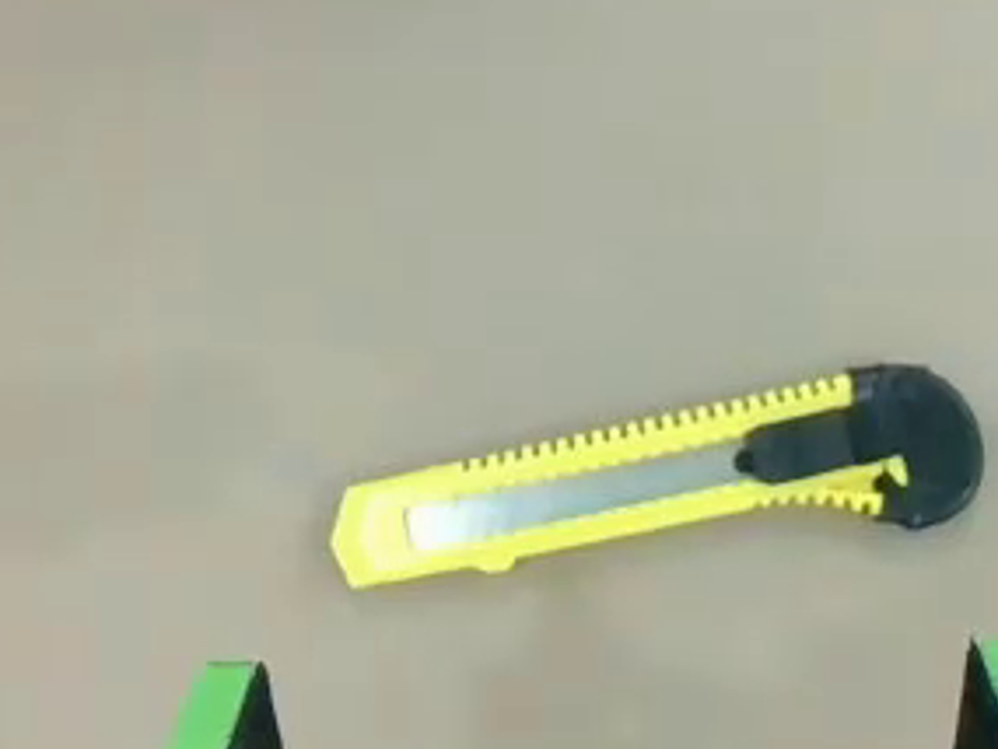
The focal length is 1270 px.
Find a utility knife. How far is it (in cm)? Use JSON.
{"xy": [649, 477], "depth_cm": 28.2}
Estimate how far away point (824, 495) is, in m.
0.277
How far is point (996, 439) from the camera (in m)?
0.287
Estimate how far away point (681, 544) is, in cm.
28.4
